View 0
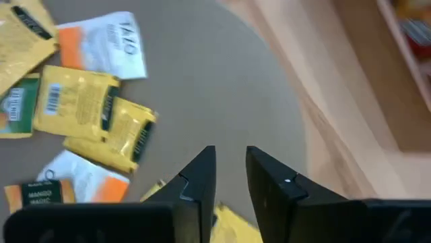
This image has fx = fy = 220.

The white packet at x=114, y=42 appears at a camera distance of 216 mm.
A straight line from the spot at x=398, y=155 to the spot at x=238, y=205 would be 186 mm long.
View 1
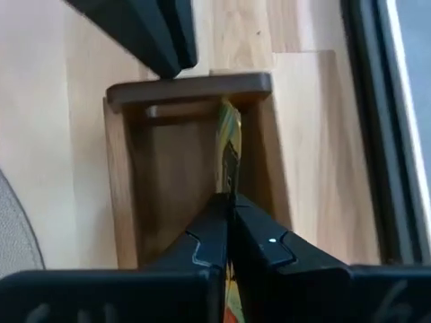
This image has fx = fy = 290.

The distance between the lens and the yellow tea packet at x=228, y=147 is 111 mm.
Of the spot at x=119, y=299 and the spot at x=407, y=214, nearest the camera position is the spot at x=119, y=299.
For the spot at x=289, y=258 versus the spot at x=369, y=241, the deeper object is the spot at x=369, y=241.
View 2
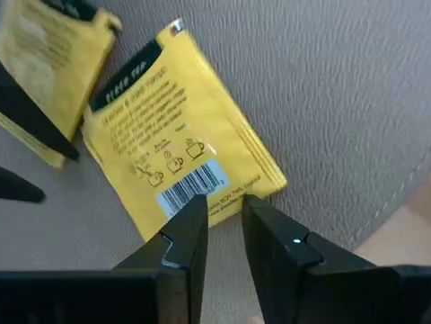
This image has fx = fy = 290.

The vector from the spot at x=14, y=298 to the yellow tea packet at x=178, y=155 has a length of 85 mm.
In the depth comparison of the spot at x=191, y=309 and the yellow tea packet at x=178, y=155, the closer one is the spot at x=191, y=309.
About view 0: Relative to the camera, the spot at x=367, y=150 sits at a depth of 237 mm.
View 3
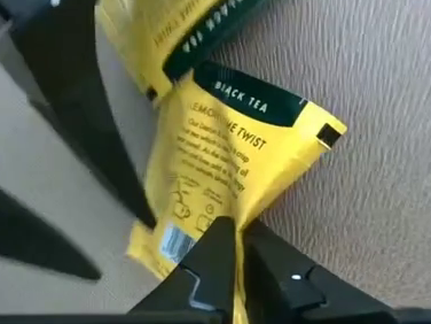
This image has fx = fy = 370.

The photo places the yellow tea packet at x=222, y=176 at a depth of 106 mm.
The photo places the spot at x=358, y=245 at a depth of 104 mm.
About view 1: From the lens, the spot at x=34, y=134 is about 168 mm away.
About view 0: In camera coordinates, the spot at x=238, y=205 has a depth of 222 mm.
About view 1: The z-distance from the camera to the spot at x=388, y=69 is 187 mm.
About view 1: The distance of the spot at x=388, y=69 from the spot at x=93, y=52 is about 185 mm.
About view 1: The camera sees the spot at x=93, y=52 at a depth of 178 mm.
